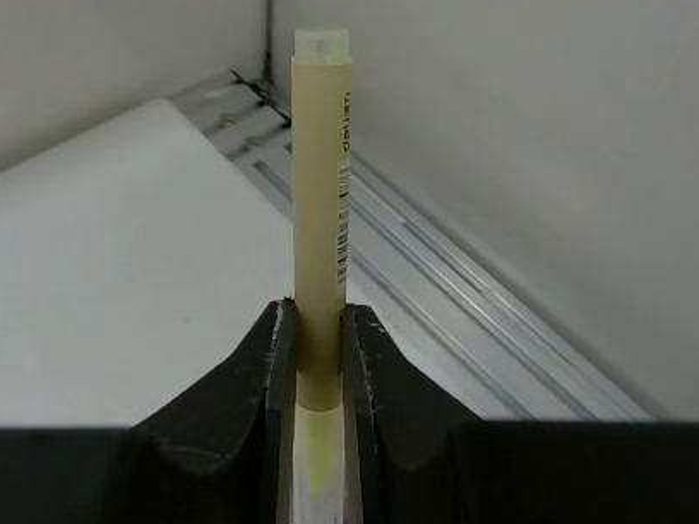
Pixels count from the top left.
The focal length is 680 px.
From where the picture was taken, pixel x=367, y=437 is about 3 in away.
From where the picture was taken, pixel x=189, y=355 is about 15 in away.
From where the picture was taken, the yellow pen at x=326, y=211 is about 5 in away.
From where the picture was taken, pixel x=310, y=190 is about 5 in away.
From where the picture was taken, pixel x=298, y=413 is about 6 in away.
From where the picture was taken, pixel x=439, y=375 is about 16 in away.
